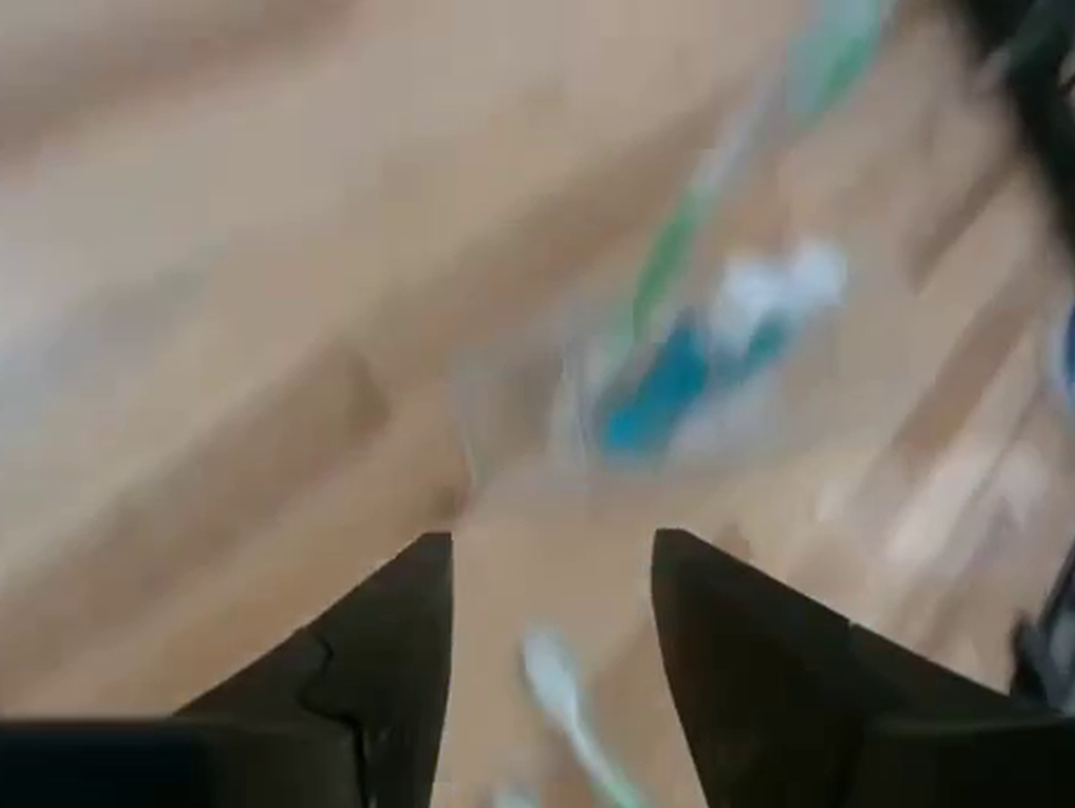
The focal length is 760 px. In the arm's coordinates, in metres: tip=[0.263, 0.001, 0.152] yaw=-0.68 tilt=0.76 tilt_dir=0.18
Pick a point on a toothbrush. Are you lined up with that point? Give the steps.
Toothbrush: at (547, 655)
Spot straight below the gripper: (264, 569)
Error right in the image ≈ 0.112 m
Error up in the image ≈ -0.033 m
Image right, in the arm's axes = (cos(yaw), sin(yaw)) = (cos(-0.68), sin(-0.68)) = (0.778, -0.629)
Image up, in the arm's axes = (-sin(yaw), cos(yaw)) = (0.629, 0.778)
Move = error right * image right + error up * image up = 0.112 * (0.778, -0.629) + (-0.033) * (0.629, 0.778) = (0.066, -0.096) m
Target = tip + move = (0.263, 0.001) + (0.066, -0.096) = (0.329, -0.095) m
Distance to move = sqrt(0.066^2 + (-0.096)^2) = 0.116 m
Lined up (within 0.02 m)? 0.116 >= 0.02, so no
